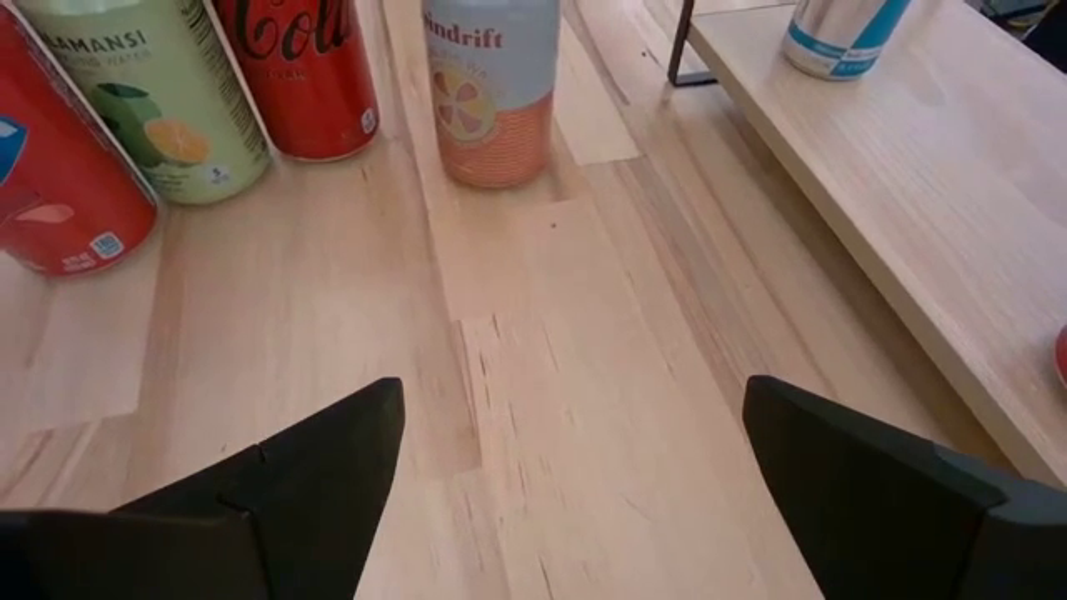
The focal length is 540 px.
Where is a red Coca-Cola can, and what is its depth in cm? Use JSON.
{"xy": [294, 35], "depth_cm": 25.3}
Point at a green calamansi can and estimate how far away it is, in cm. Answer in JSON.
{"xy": [139, 50], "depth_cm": 22.3}
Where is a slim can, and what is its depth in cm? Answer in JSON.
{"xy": [839, 34], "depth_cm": 29.0}
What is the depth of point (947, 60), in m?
0.323
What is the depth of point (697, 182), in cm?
32.3
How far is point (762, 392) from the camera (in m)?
0.100
